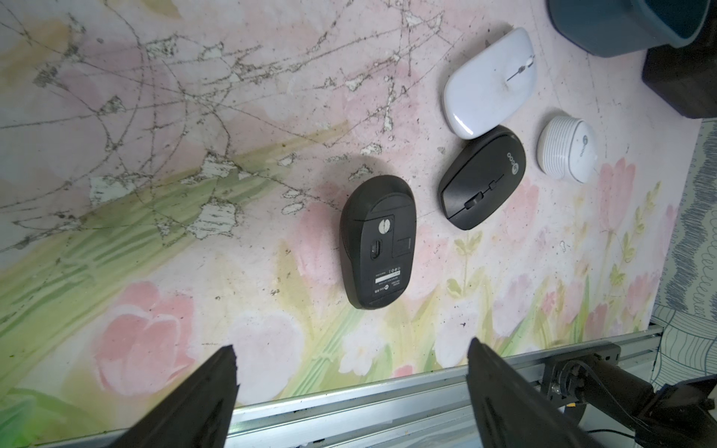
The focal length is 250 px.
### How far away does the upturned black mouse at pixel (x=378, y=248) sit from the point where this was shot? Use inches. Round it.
7

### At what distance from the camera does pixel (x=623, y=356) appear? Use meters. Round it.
0.45

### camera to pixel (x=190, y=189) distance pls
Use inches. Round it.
6

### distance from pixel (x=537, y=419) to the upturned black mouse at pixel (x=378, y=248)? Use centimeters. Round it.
12

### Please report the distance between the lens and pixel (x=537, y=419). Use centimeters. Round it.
6

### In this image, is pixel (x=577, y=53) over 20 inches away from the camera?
no

